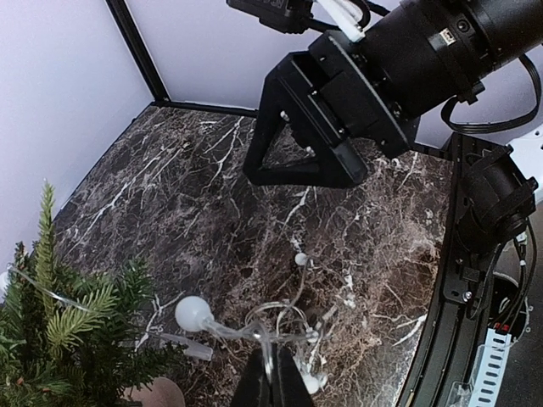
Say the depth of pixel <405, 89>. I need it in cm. Approx. 12.2 cm.
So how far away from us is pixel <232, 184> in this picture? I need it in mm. Approx. 478 mm.
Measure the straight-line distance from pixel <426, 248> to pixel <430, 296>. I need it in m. Approx. 0.068 m.
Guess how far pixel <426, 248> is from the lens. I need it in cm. Approx. 34.7 cm.
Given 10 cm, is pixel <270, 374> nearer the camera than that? Yes.
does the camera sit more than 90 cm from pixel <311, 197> No.
